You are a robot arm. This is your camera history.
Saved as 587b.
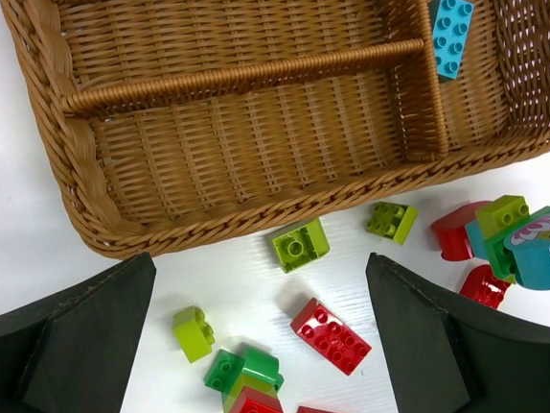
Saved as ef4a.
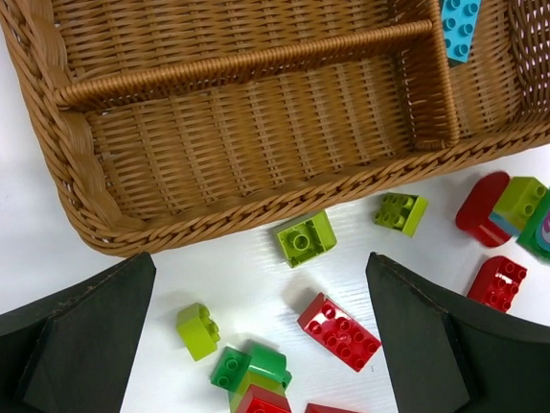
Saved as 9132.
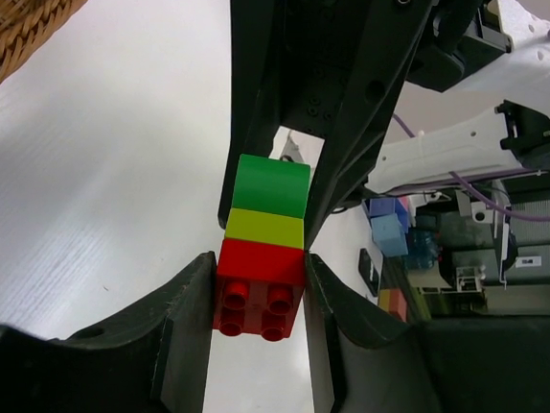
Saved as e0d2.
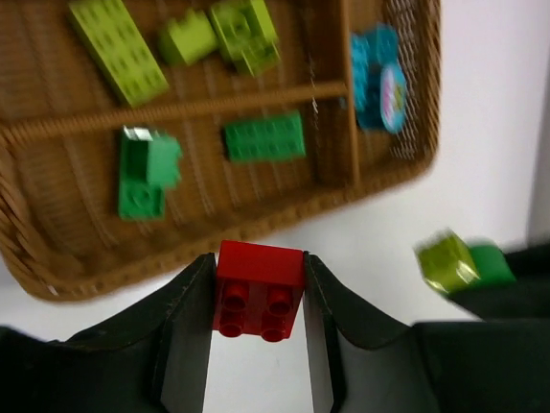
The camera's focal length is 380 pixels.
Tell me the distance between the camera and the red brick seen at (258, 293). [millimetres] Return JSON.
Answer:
{"result_mm": 133}
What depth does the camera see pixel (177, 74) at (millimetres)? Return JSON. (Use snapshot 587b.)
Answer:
{"result_mm": 292}
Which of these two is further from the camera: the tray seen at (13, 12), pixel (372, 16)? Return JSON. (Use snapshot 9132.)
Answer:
{"result": "tray seen at (13, 12)"}
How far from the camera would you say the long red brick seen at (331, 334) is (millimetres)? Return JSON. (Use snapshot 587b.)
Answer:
{"result_mm": 304}
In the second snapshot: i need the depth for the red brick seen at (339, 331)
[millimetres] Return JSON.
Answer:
{"result_mm": 296}
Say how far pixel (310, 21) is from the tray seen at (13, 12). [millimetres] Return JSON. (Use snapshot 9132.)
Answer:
{"result_mm": 265}
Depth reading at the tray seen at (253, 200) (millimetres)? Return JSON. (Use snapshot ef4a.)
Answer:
{"result_mm": 261}
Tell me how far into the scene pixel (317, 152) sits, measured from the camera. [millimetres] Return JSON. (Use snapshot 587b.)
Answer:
{"result_mm": 323}
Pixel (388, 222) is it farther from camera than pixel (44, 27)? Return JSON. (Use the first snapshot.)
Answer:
{"result": true}
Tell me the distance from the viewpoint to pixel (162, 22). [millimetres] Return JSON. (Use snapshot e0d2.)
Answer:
{"result_mm": 280}
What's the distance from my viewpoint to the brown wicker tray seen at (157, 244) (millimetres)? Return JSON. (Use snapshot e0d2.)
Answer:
{"result_mm": 272}
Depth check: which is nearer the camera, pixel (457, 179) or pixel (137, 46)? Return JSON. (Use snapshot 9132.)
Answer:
{"result": "pixel (137, 46)"}
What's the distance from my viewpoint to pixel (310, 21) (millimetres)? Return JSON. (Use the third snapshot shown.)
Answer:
{"result_mm": 172}
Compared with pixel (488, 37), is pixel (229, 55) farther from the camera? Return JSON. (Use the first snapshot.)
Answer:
{"result": false}
